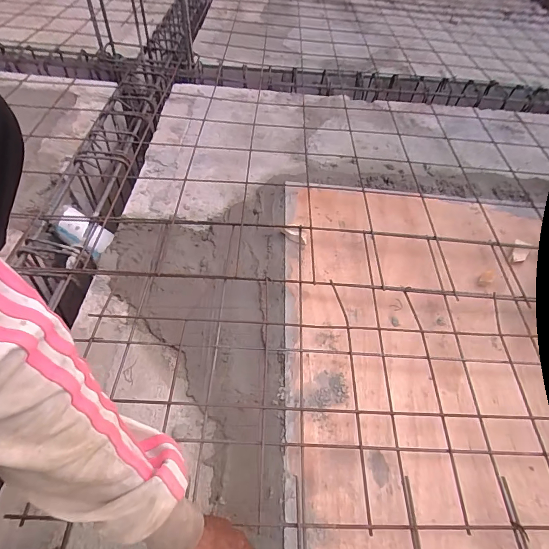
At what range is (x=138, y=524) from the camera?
12.55 inches

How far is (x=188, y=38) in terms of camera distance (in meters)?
1.40

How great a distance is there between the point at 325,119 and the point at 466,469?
1.08 meters

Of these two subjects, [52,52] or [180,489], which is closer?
[180,489]

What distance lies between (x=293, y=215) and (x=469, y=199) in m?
0.50

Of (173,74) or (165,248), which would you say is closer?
(165,248)

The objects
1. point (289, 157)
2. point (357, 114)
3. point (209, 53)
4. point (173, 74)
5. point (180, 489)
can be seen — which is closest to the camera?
point (180, 489)

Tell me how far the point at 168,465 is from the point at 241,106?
112.6 centimetres

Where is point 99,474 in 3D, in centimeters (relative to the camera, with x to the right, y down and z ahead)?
(-14.9, 16.9, 29.7)

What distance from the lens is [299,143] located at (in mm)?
1081

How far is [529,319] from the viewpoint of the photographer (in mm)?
723

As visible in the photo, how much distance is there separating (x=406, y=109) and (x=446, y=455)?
1134 millimetres

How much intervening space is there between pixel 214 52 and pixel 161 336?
1.31 metres

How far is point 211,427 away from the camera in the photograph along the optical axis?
56.6 cm

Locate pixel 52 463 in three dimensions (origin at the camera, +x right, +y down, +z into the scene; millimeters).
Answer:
(-172, 147, 272)

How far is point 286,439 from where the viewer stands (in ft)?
1.80

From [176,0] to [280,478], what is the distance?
2.09 meters

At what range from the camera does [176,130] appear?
1076 millimetres

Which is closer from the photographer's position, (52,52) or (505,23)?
(52,52)

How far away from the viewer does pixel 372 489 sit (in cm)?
52.6

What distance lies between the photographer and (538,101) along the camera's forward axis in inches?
55.92

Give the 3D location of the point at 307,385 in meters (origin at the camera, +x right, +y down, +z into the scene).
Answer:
(0.058, 0.192, 0.608)

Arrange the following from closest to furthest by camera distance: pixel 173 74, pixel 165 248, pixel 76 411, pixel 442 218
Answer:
1. pixel 76 411
2. pixel 165 248
3. pixel 442 218
4. pixel 173 74
